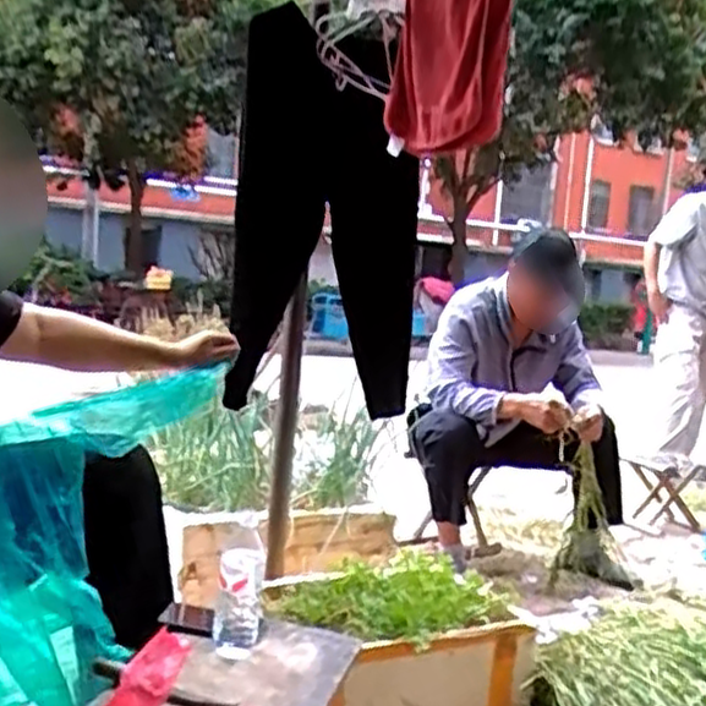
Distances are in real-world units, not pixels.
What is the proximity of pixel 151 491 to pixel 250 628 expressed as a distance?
13.53 inches

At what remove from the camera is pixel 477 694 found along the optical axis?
1.72 meters

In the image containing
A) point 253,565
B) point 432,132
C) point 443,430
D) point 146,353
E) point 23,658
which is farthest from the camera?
point 443,430

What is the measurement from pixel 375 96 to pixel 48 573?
102.6cm

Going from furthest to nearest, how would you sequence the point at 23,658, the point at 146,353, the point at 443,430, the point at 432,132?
the point at 443,430
the point at 146,353
the point at 432,132
the point at 23,658

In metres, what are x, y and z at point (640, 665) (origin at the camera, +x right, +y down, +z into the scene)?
(0.603, 0.654, 1.825)

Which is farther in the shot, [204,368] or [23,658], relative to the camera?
[204,368]

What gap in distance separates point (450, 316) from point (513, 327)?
195 millimetres

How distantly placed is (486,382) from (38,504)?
175.4 cm

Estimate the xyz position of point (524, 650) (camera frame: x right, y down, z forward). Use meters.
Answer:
(0.346, 0.601, 1.767)

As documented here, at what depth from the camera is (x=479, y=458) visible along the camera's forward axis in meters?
2.80

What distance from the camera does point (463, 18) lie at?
155.6 centimetres

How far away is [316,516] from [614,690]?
2.836 feet

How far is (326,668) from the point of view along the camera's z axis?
134.4 centimetres

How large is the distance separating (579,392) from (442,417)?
1.810 ft

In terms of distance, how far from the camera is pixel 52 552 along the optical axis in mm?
1308

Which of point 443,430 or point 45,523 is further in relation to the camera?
point 443,430

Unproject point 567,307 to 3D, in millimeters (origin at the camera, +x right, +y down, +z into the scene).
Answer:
(652, -137, 2694)

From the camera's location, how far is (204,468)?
7.641 feet

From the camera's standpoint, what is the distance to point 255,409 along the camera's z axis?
103.96 inches

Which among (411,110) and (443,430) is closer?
(411,110)

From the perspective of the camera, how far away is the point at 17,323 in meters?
1.65

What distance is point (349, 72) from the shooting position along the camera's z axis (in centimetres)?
166.8
